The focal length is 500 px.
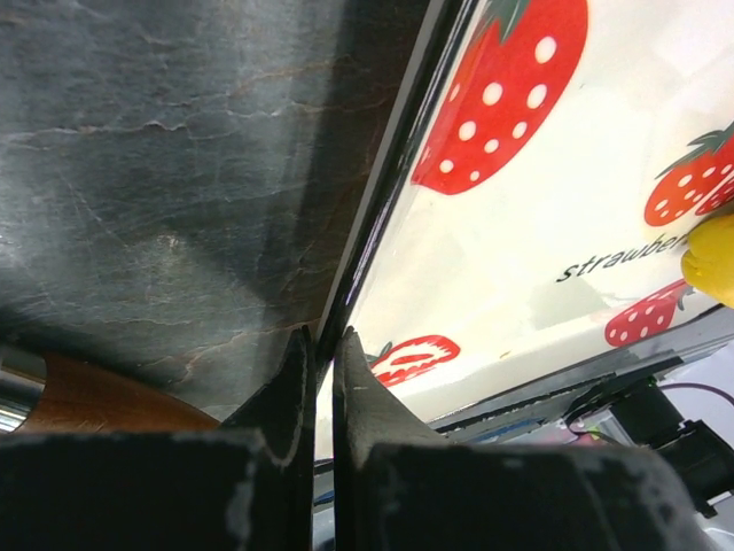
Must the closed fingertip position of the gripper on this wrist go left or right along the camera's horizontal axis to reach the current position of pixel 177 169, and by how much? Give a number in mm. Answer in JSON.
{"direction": "left", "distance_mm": 23}

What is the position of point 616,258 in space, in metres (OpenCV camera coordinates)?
(0.114, -0.008, 0.236)

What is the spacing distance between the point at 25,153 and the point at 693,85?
16.3cm

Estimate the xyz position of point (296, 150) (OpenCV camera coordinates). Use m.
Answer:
(-0.014, -0.025, 0.100)

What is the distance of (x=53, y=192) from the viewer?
82mm

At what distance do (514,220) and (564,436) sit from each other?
0.573 m

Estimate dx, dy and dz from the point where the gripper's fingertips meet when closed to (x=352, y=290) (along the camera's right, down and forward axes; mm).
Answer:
(9, -15, -23)

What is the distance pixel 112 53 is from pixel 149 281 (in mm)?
55

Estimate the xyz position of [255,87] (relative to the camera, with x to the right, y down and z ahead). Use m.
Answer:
(-0.019, -0.032, 0.084)

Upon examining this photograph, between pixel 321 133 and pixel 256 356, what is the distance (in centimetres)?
8.8

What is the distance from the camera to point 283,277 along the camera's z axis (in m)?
0.133

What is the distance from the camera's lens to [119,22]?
2.64 inches

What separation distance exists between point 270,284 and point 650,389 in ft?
1.968

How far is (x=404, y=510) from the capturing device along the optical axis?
0.103 ft

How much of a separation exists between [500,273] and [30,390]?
0.153 m

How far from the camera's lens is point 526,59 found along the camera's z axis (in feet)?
0.347

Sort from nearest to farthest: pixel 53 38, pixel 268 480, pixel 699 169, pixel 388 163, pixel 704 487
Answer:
pixel 268 480 → pixel 53 38 → pixel 388 163 → pixel 699 169 → pixel 704 487

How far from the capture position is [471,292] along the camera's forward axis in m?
0.191

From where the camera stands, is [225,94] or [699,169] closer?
[225,94]

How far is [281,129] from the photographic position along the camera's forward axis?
0.094 meters

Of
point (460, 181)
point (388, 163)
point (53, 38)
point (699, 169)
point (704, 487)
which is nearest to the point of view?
point (53, 38)

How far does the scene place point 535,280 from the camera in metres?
0.211

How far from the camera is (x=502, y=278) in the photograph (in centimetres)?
19.5

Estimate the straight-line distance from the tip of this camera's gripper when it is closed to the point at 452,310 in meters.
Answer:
0.067

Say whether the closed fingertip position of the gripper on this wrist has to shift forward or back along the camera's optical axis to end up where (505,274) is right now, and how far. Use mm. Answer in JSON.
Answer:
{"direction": "forward", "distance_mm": 44}

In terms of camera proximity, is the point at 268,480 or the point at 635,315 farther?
the point at 635,315

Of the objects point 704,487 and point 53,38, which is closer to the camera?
point 53,38
